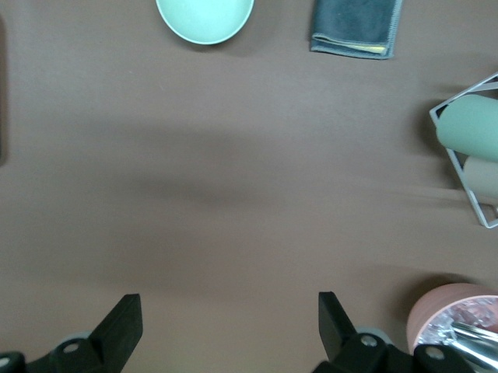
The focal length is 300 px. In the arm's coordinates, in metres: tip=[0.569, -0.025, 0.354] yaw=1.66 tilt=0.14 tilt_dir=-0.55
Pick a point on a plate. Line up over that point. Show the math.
Plate: pixel (199, 21)
Spot straight below the gripper: (259, 175)
Error right in the image ~ -0.089 m
Error up in the image ~ 0.239 m
Image right, in the arm's axes = (cos(yaw), sin(yaw)) = (cos(1.66), sin(1.66)) = (-0.089, 0.996)
Image up, in the arm's axes = (-sin(yaw), cos(yaw)) = (-0.996, -0.089)
Move = error right * image right + error up * image up = -0.089 * (-0.089, 0.996) + 0.239 * (-0.996, -0.089) = (-0.230, -0.110) m
New position = tip + move = (0.569, -0.025) + (-0.230, -0.110) = (0.339, -0.135) m
Distance to move = sqrt((-0.230)**2 + (-0.110)**2) = 0.255 m
Already lined up (within 0.02 m)? 0.255 >= 0.02, so no
